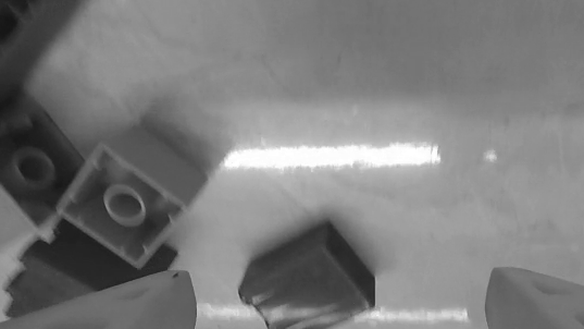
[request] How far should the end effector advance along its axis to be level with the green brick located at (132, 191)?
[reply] 0.042 m.
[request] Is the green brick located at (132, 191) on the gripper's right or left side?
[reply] Left.
